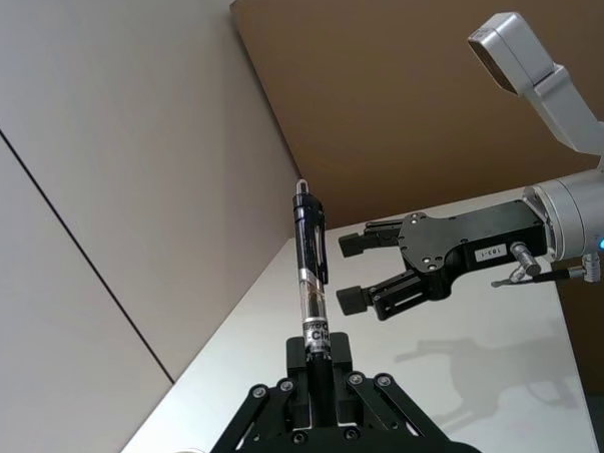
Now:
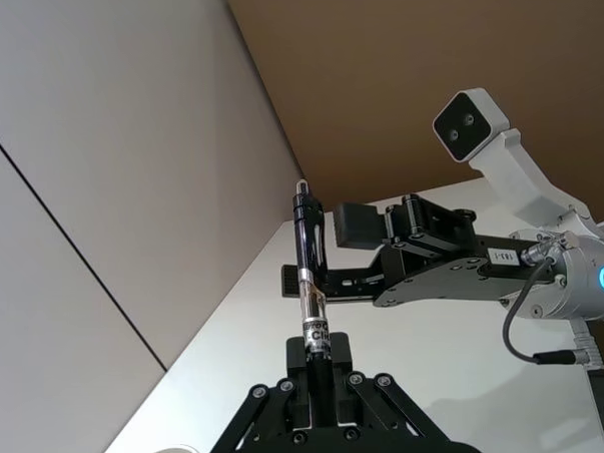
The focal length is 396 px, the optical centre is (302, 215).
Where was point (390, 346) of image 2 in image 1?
[391, 358]
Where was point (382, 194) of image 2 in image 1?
[384, 212]
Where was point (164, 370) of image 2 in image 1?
[172, 382]
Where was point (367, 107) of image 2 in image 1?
[369, 128]
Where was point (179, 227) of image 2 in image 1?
[187, 242]
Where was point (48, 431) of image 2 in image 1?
[59, 438]
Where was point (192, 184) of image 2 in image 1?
[201, 201]
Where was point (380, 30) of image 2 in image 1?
[381, 56]
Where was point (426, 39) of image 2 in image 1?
[425, 64]
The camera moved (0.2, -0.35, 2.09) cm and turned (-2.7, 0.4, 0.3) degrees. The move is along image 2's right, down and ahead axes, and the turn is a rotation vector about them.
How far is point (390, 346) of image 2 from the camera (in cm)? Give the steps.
In image 1: (391, 358)
Lens distortion: small
Corrected for the turn = (391, 358) rotated by (2.7, -0.4, -0.3) degrees = (387, 337)
Disparity in y = 337 - 346 = -9 px, too small to triangulate
Estimated depth ≈ 43.4 cm
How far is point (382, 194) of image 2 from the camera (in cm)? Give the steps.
In image 1: (384, 212)
Lens distortion: small
Corrected for the turn = (384, 212) rotated by (2.7, -0.4, -0.3) degrees = (381, 193)
Disparity in x = 381 - 382 = -1 px, too small to triangulate
Estimated depth ≈ 83.6 cm
